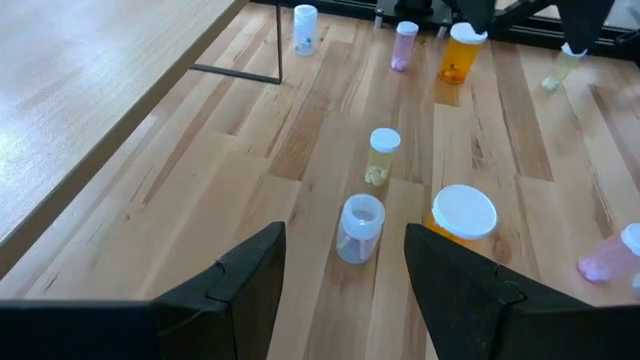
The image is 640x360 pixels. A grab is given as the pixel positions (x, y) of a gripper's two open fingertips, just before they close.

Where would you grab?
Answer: [[327, 222], [391, 240]]

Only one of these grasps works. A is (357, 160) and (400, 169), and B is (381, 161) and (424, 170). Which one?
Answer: A

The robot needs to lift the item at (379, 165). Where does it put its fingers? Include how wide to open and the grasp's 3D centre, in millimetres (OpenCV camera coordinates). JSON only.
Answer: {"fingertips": [[356, 153], [403, 165]], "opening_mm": 47, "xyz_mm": [56, -22, 315]}

